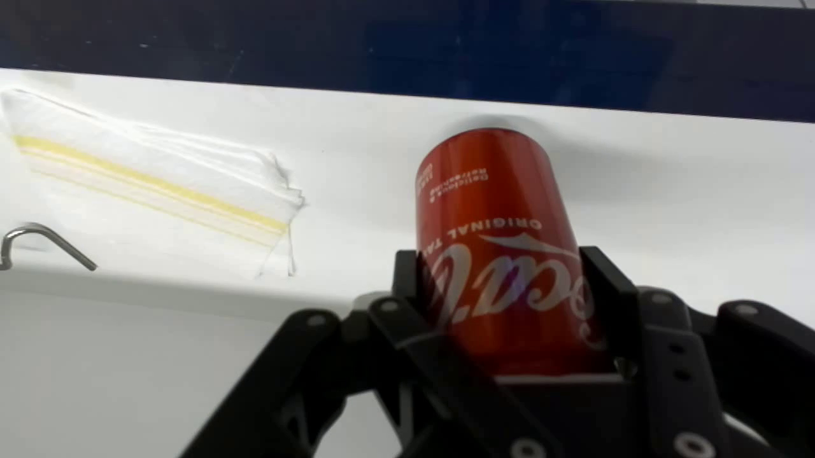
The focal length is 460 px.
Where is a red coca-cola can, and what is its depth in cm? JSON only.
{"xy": [505, 288], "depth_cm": 13.2}
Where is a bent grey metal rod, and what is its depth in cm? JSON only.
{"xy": [32, 228], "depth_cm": 34.7}
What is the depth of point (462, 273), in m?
0.140
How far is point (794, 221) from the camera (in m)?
0.226
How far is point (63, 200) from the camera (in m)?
0.308
